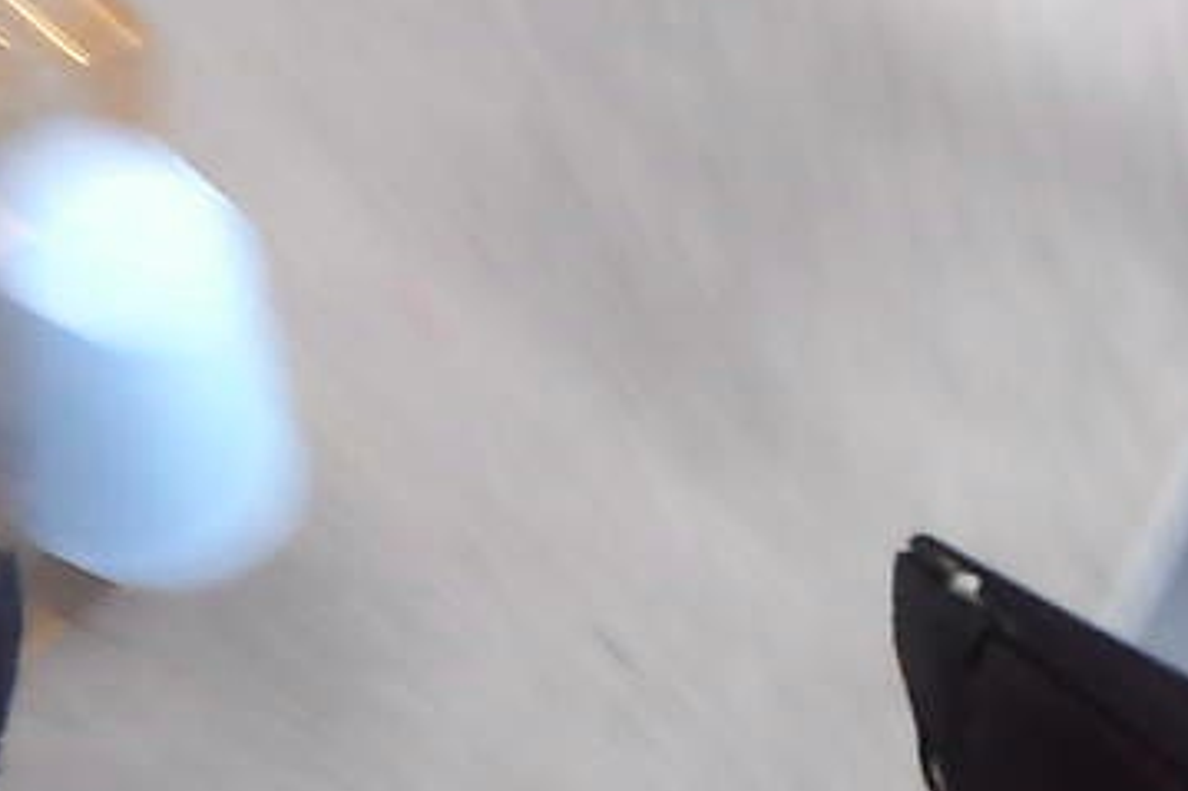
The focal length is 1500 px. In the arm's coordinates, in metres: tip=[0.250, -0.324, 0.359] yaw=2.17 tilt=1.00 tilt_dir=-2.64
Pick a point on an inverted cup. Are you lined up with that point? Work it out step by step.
Inverted cup: at (140, 362)
Going straight down, the gripper lands: below the picture
Offset right in the picture ≈ -0.050 m
Offset up in the picture ≈ 0.145 m
Picture right, in the arm's axes = (cos(yaw), sin(yaw)) = (cos(2.17), sin(2.17)) = (-0.564, 0.826)
Picture up, in the arm's axes = (-sin(yaw), cos(yaw)) = (-0.826, -0.564)
Move = offset right * picture right + offset up * picture up = -0.050 * (-0.564, 0.826) + 0.145 * (-0.826, -0.564) = (-0.092, -0.123) m
Goal = tip + move = (0.250, -0.324) + (-0.092, -0.123) = (0.158, -0.447) m
Length of the move = sqrt((-0.092)^2 + (-0.123)^2) = 0.154 m
Lined up (within 0.02 m)? 0.154 >= 0.02, so no
